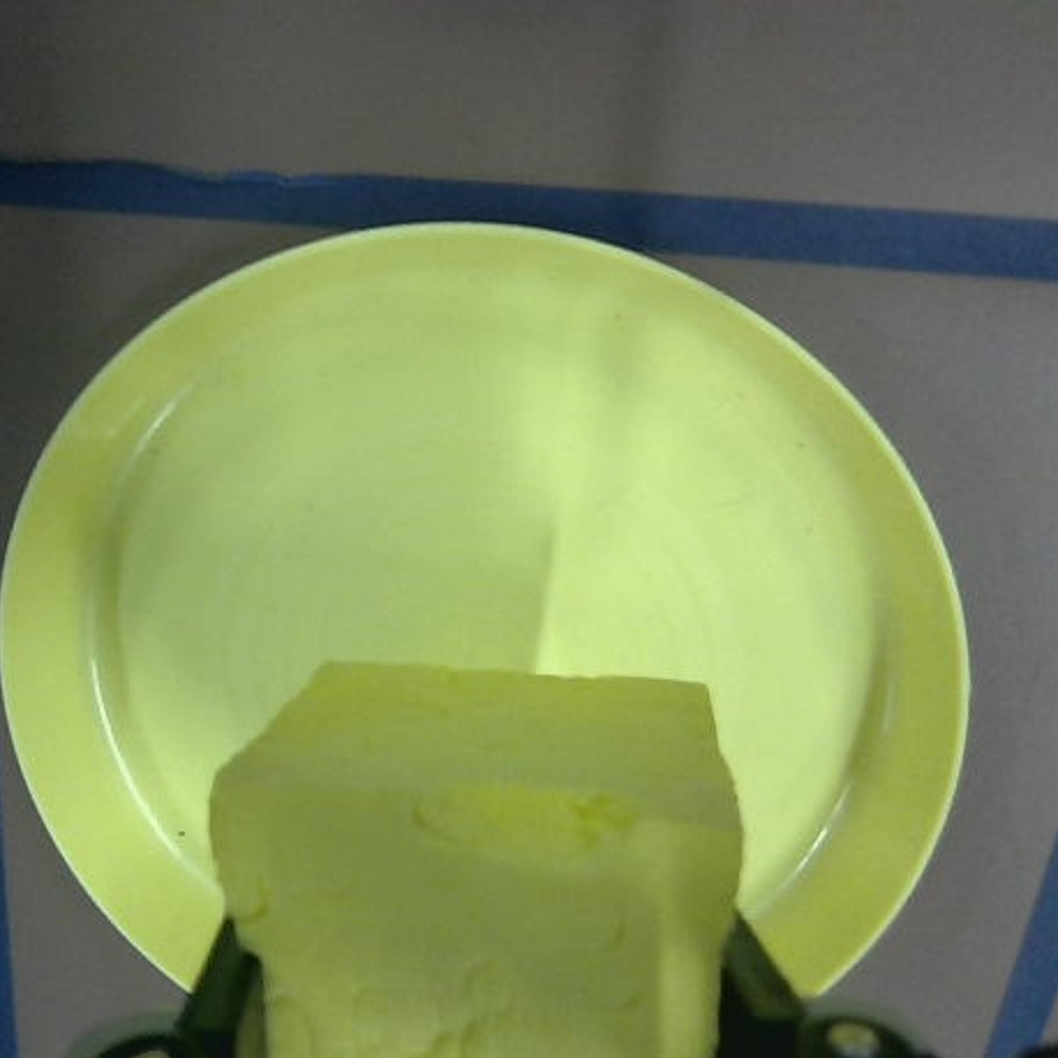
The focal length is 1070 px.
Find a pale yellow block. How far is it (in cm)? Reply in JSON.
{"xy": [488, 892], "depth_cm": 12.1}
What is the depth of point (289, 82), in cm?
19.6
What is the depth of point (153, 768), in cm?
24.3
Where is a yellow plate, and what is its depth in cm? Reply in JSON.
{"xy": [112, 673], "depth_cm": 23.8}
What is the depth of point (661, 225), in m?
0.193
